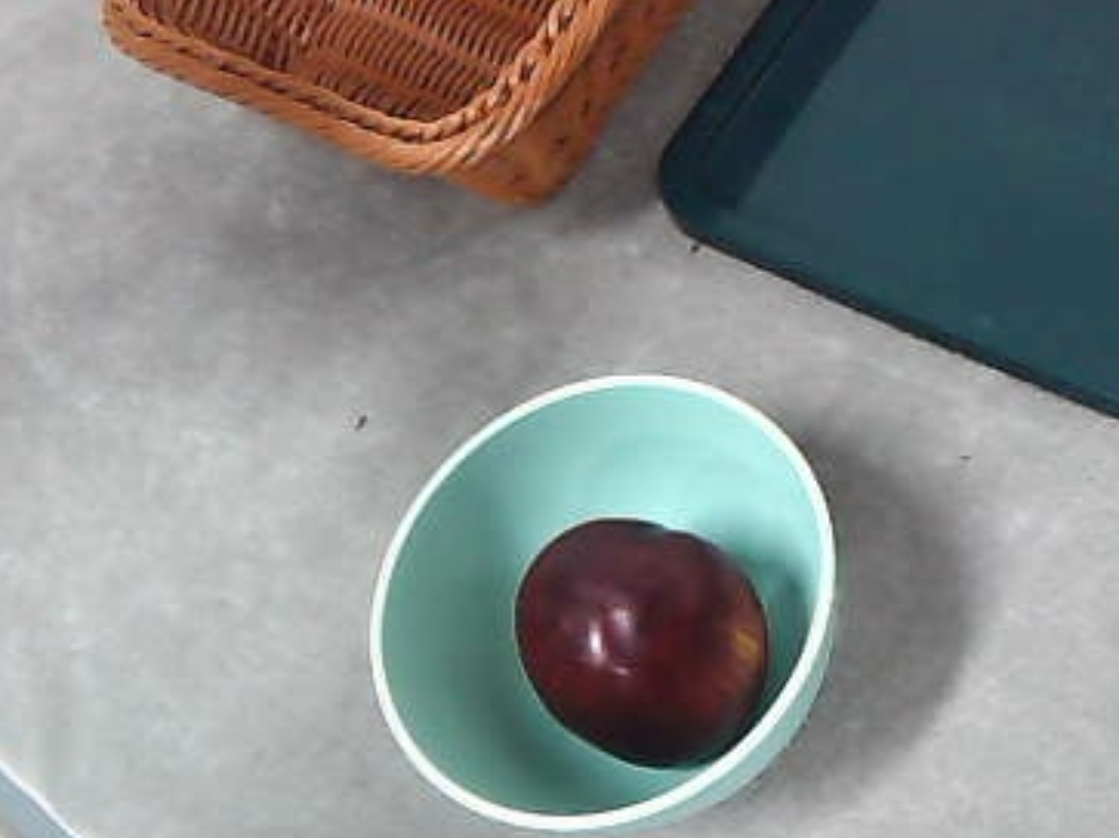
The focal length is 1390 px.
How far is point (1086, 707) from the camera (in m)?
0.348
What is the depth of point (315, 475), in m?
0.451
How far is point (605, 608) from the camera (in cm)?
32.9
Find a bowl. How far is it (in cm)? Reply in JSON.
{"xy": [460, 608], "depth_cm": 36.7}
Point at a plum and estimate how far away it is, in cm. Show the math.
Pixel: (642, 639)
Endpoints: (516, 643), (769, 643)
Apparent size = 769 - 516 = 253 px
Actual size ≈ 6.3 cm
Distance from the camera = focal length × actual size / apparent size = 1390 × 6.3 / 253 = 34.6 cm
